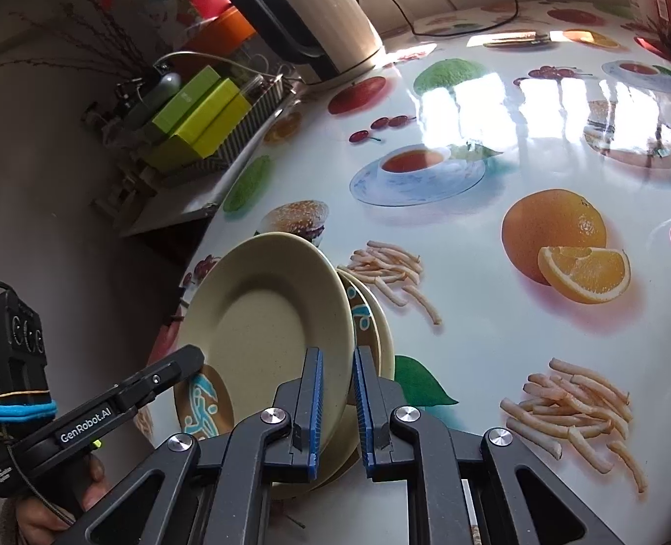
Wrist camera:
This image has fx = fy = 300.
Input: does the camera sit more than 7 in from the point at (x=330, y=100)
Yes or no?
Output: yes
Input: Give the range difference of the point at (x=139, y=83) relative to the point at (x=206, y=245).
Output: The point at (x=139, y=83) is farther by 2.4 in.
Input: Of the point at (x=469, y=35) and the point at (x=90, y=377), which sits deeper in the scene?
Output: Looks like the point at (x=90, y=377).
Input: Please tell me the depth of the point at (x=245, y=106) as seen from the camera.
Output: The point at (x=245, y=106) sits about 18.7 in away.
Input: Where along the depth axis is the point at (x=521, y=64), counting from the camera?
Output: Maybe 8.2 in.
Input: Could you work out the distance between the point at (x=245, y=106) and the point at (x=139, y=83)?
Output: That's roughly 9.1 in.
